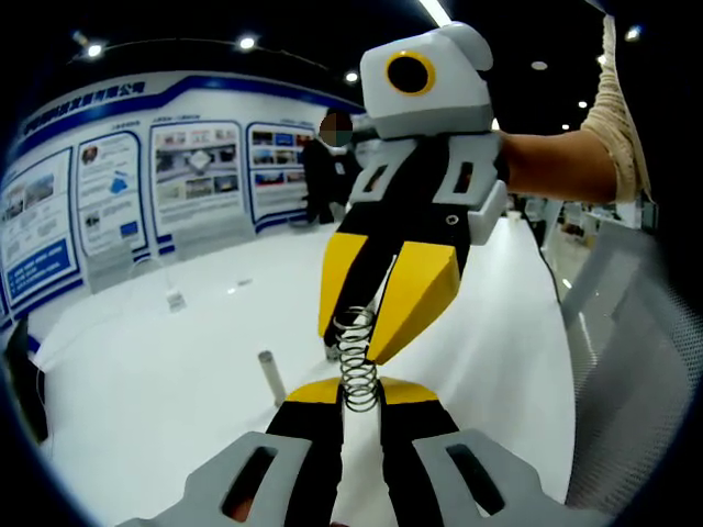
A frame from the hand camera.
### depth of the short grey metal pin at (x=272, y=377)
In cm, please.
~16.1 cm

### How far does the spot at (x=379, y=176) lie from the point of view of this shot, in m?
~0.124 m

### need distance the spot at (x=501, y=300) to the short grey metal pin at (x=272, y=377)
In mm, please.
~339 mm

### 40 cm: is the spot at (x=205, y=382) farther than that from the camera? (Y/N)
N

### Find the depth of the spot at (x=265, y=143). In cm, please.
~203.3 cm

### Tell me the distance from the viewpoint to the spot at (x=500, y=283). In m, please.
~0.379 m

